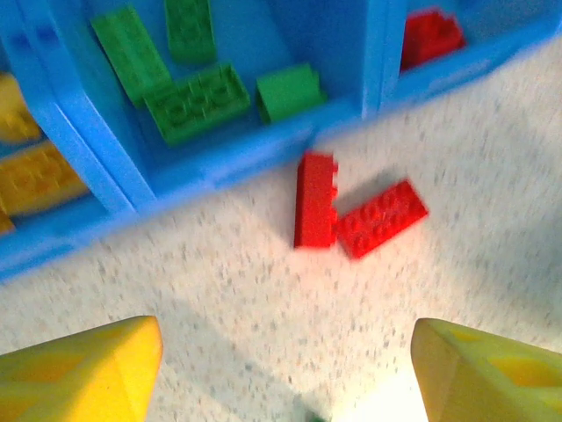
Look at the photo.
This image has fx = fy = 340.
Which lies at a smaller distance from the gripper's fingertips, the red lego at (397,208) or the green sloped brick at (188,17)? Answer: The red lego
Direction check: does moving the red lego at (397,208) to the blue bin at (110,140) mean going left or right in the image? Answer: Left
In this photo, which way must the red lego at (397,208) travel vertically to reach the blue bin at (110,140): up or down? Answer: Up
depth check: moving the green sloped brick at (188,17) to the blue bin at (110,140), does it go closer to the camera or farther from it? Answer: Closer
